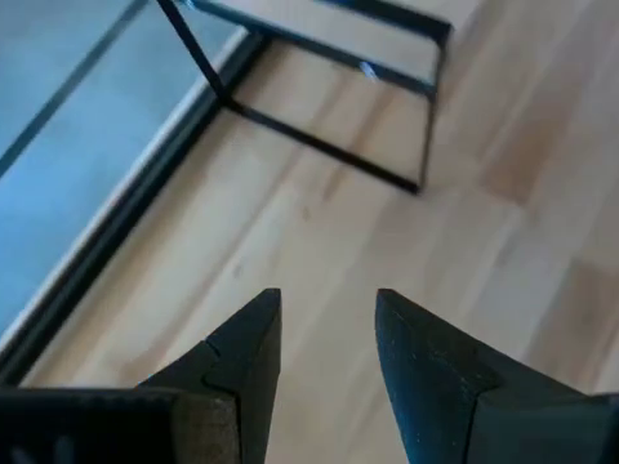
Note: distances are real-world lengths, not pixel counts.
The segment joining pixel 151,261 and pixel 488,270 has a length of 0.27m.
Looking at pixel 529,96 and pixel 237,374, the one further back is pixel 529,96.
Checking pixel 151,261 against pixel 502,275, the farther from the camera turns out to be pixel 151,261.
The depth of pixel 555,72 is 0.36m.
